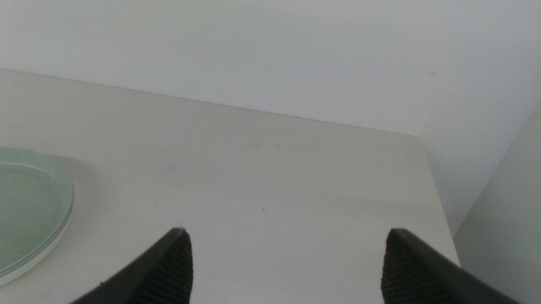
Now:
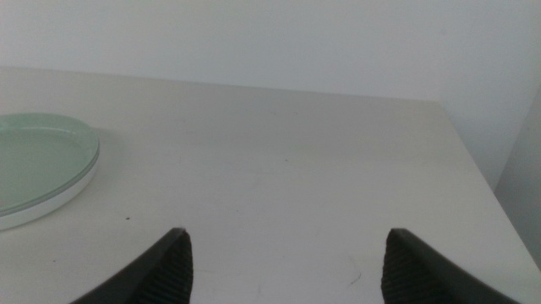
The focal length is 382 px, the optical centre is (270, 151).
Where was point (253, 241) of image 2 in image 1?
out of view
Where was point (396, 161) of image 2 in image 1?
[370, 214]
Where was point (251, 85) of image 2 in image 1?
[235, 106]
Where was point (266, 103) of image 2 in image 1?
[249, 131]
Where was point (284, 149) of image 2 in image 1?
[263, 194]
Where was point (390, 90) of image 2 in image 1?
[374, 123]
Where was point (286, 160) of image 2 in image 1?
[264, 209]
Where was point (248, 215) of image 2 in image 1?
[223, 282]
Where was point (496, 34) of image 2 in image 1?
[483, 81]
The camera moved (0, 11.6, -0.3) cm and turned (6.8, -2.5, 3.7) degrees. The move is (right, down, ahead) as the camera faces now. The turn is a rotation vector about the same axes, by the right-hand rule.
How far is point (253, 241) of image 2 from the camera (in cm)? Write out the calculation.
Same point in image 1: out of view, so can't triangulate
Estimated depth ~ 34.2 cm
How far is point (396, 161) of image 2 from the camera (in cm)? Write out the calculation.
Same point in image 1: (370, 214)
Lens distortion: small
Without the rotation = (370, 214) rotated by (-6.8, 2.5, -3.7) degrees = (396, 255)
Shift in y = 255 - 161 = 94 px
Pixels from centre = 255 - 151 = 104 px
Depth = (focal length * move down - pixels from centre * move ahead) / shift = (382 * 11.6 - 104 * (-0.3)) / 94 = (4431.2 - (-31.2)) / 94 = 4462.4 / 94 = 47.5 cm
